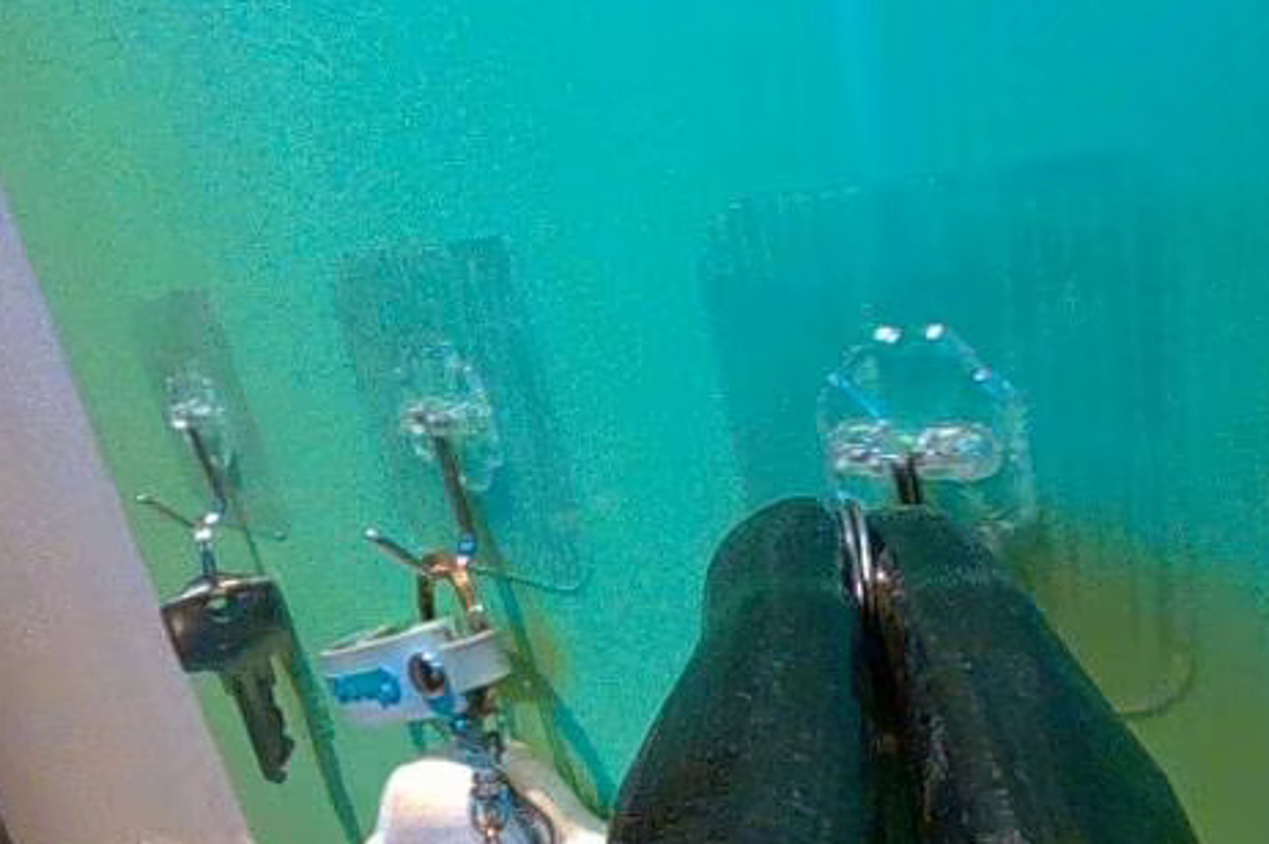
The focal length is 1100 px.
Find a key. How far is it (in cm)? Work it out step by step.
Pixel: (228, 626)
Edges: (209, 577), (284, 763)
Size in the image = √((284 - 209)² + (763 - 577)²) = 201 px
Real size ≈ 5.0 cm
Distance from the camera = focal length · real size / size in the image = 1100 · 5.0 / 201 = 27.4 cm
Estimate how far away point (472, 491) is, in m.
0.183
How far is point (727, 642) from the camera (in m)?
0.080
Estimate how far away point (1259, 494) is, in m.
0.097
